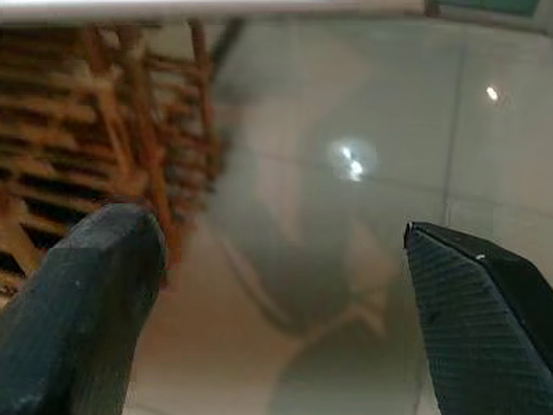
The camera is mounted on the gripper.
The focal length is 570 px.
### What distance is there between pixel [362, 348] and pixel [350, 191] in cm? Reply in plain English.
Best guess: 26.3cm.

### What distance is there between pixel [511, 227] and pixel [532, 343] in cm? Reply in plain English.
Best guess: 94.0cm.

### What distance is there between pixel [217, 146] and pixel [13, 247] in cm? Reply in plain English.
Best guess: 52.0cm.

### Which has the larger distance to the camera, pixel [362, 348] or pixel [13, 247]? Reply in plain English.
Probably pixel [362, 348].

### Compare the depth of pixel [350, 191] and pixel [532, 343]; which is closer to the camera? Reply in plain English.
Should be pixel [532, 343].

